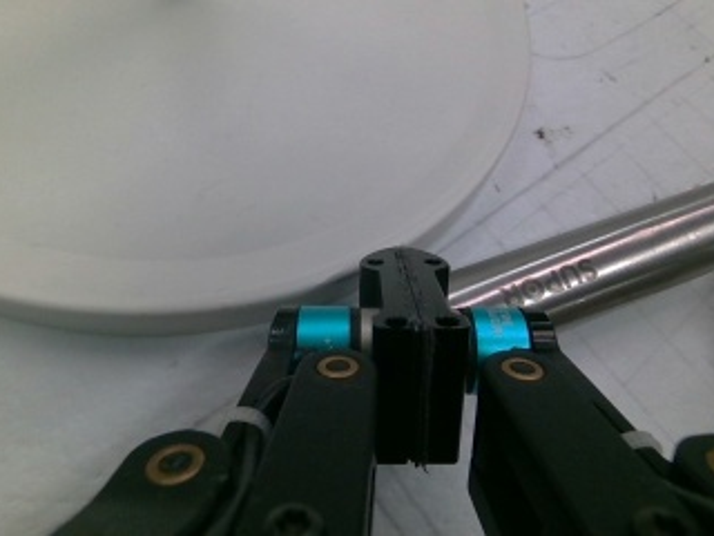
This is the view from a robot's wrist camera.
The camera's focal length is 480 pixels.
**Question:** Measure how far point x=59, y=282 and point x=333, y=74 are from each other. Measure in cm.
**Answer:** Straight line: 8.4 centimetres.

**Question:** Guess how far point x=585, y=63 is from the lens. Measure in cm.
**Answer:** 16.5 centimetres, roughly.

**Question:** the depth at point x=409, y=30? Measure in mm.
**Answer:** Roughly 142 millimetres from the viewpoint.

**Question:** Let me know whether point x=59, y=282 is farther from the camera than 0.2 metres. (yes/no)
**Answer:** no

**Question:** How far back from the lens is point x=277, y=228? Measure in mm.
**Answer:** Looks like 109 millimetres.

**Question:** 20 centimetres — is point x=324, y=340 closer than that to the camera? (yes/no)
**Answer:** yes

